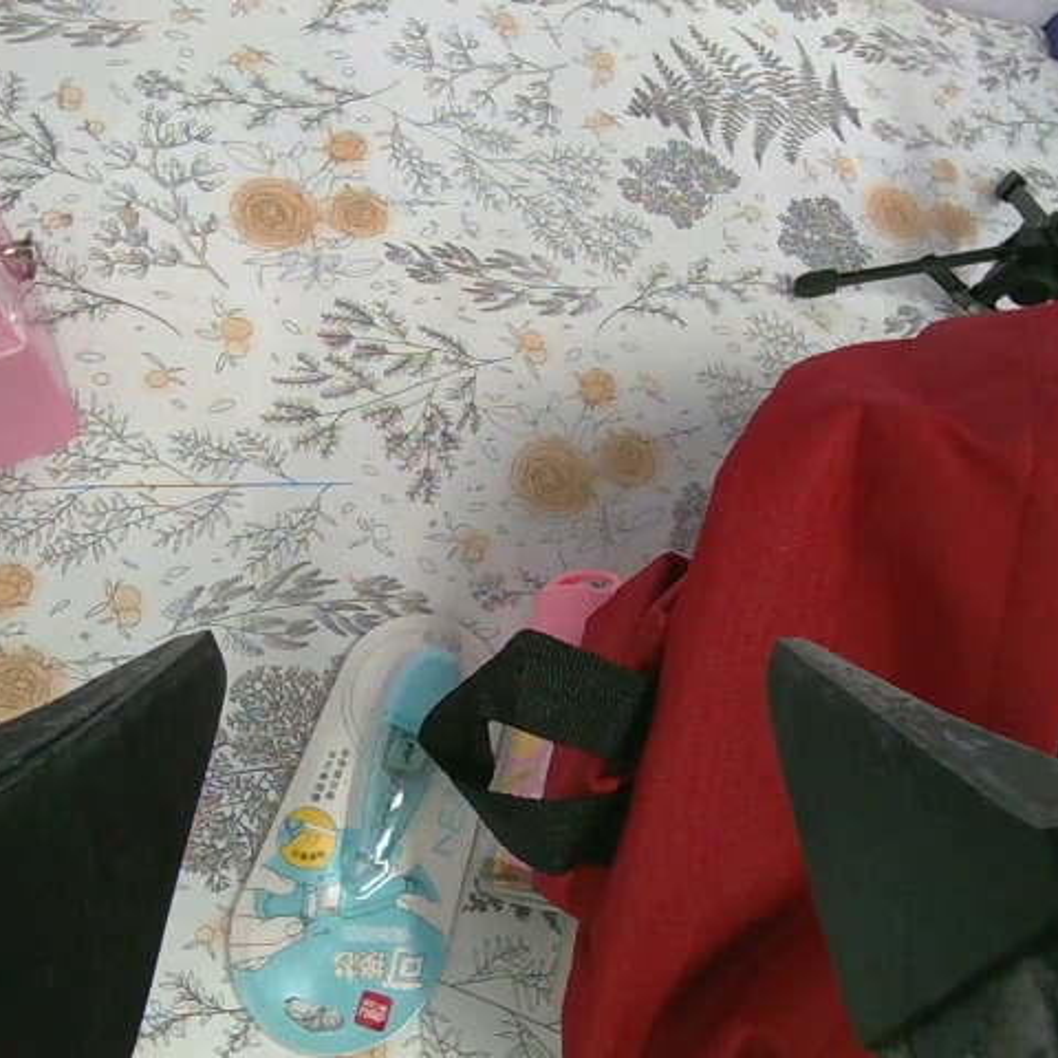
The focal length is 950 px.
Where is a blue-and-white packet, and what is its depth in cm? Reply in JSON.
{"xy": [364, 869], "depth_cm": 36.2}
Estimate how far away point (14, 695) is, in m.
0.352
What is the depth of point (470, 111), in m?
0.497
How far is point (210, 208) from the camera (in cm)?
44.0
